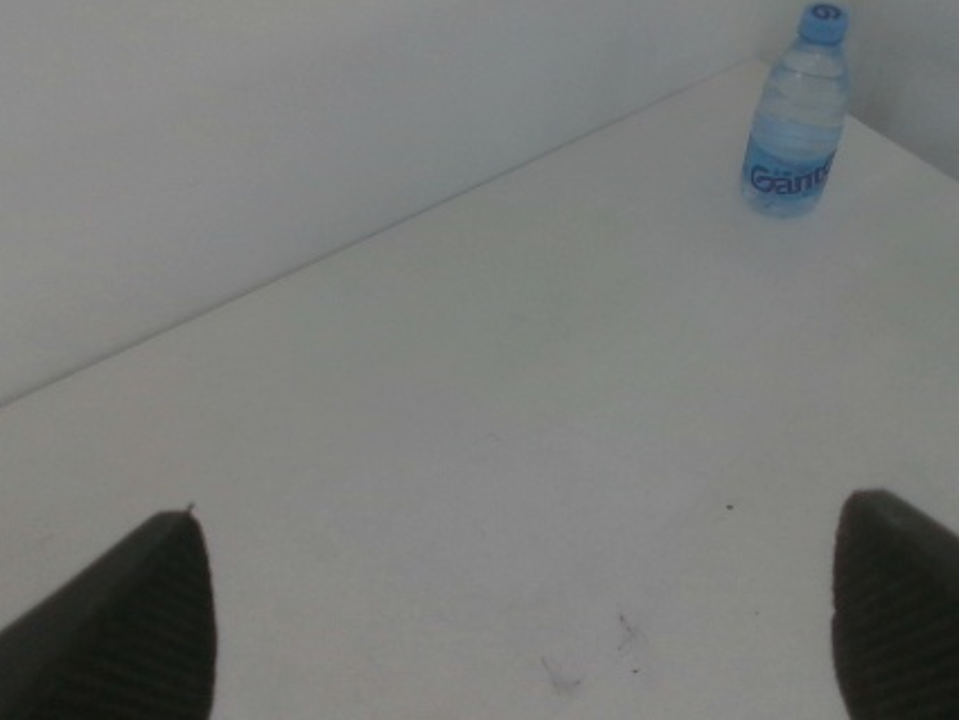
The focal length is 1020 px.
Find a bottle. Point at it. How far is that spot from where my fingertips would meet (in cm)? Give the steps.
Where the fingertips would meet: at (532, 564), depth ≈ 11.9 cm
Bottle: at (797, 123), depth ≈ 73.4 cm
Ahead = object depth - fingertip depth = 73.4 - 11.9 = 61.5 cm
Right of the fingertips ≈ 20.9 cm
Down from the fingertips ≈ -16.9 cm
Distance = √(ahead² + right² + down²) = √(61.5² + 20.9² + (-16.9)²) = 67.1 cm
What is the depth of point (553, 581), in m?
0.591
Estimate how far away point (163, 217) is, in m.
0.668
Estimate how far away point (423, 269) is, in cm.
76.1
